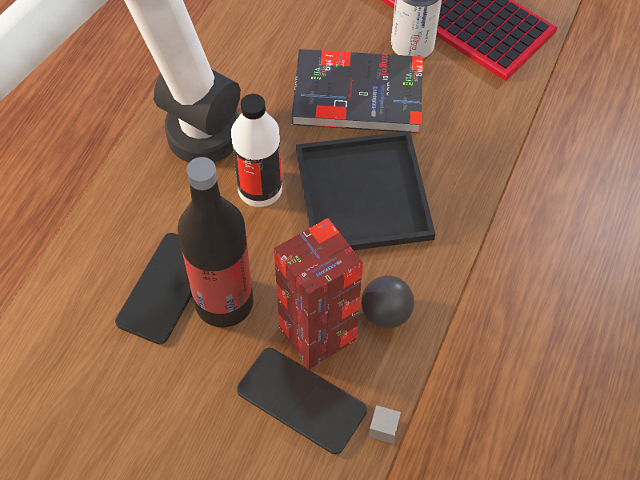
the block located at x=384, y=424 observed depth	3.8 ft
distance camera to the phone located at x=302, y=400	3.9 ft
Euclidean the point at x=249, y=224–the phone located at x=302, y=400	0.9 ft
